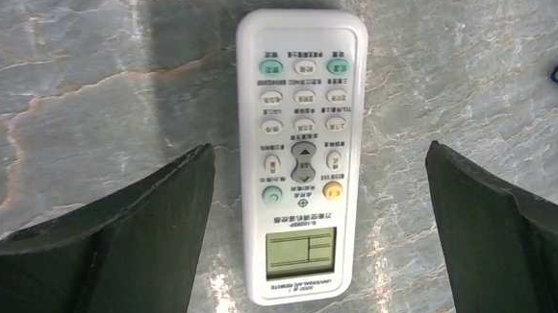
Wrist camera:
the remote control at x=301, y=47 real width	47 millimetres
the remote control at x=301, y=47 depth estimate	151 millimetres
